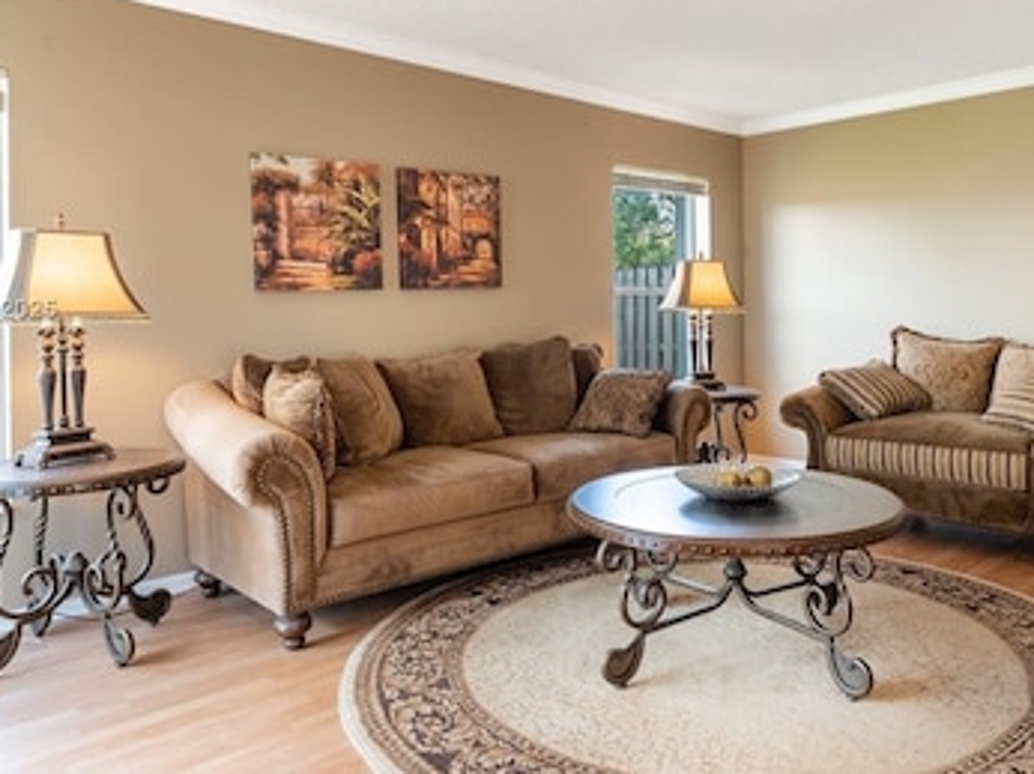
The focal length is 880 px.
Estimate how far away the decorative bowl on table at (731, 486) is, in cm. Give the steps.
Edges: (675, 476), (802, 476)
Physical size ≈ 39.9 cm
Apparent size = 802 − 675 = 127 px
Distance from the camera = focal length × physical size ÷ apparent size = 880 × 39.9 ÷ 127 = 276.5 cm
